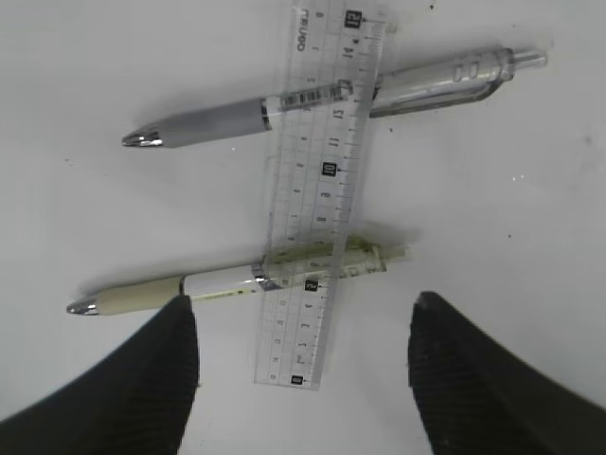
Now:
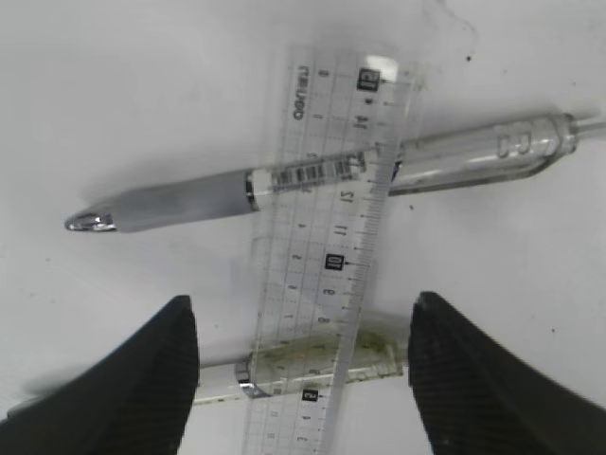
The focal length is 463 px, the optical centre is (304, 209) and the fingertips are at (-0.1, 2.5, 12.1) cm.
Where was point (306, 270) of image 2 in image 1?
[307, 176]
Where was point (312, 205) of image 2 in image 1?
[312, 121]
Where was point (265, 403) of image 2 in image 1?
[275, 294]
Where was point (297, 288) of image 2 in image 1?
[300, 191]
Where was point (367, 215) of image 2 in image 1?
[354, 129]
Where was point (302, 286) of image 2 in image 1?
[304, 190]
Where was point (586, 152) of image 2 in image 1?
[522, 79]
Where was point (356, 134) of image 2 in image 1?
[344, 62]
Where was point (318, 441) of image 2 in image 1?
[318, 327]
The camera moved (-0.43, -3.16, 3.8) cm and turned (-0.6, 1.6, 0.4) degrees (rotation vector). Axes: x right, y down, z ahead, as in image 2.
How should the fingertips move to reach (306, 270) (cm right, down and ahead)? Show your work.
In image 1: (307, 176)
Lens distortion: small
Without the rotation = (307, 176) rotated by (0.6, -1.6, -0.4) degrees = (294, 171)
Shift in y = 171 − 270 = -99 px
Pixels from centre = 171 − 209 = -38 px
Depth = (focal length × move down − pixels from centre × move ahead) ÷ shift = (463 × (-3.16) − (-38) × 3.8) ÷ (-99) = (-1463.08 − (-144.4)) ÷ (-99) = -1318.68 ÷ (-99) = 13.3 cm
Right of the camera = (x − centre x) × depth ÷ focal length = (306 − 304) × 13.3 ÷ 463 = 0.1 cm
Down from the camera = (y − centre y) × depth ÷ focal length = (270 − 209) × 13.3 ÷ 463 = 1.8 cm
Offset = (right, down, depth) − fingertips = (0.1, 1.8, 13.3) − (-0.1, 2.5, 12.1) = (0.2, -0.7, 1.2) cm
If I closed now, would that point be between the fingertips? maybe
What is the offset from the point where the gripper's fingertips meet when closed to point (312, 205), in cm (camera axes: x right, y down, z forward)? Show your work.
In image 1: (312, 121)
Lens distortion: small
Without the rotation = (312, 121) rotated by (0.6, -1.6, -0.4) degrees = (298, 116)
Shift in y = 116 − 205 = -89 px
Pixels from centre = 116 − 209 = -93 px
Depth = (focal length × move down − pixels from centre × move ahead) ÷ shift = (463 × (-3.16) − (-93) × 3.8) ÷ (-89) = (-1463.08 − (-353.4)) ÷ (-89) = -1109.68 ÷ (-89) = 12.5 cm
Right of the camera = (x − centre x) × depth ÷ focal length = (312 − 304) × 12.5 ÷ 463 = 0.2 cm
Down from the camera = (y − centre y) × depth ÷ focal length = (205 − 209) × 12.5 ÷ 463 = -0.1 cm
Offset = (right, down, depth) − fingertips = (0.2, -0.1, 12.5) − (-0.1, 2.5, 12.1) = (0.3, -2.6, 0.4) cm
If I closed now, would that point be between the fingertips? no
